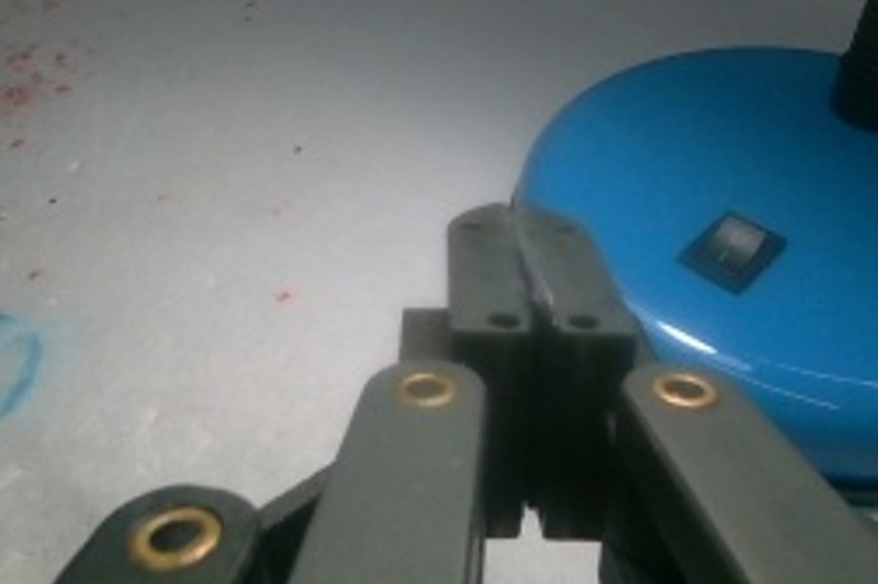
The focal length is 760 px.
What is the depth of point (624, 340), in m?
0.077
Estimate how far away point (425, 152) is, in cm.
24.1
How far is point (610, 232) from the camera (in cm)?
17.5
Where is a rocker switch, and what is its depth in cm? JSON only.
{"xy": [729, 250], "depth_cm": 16.6}
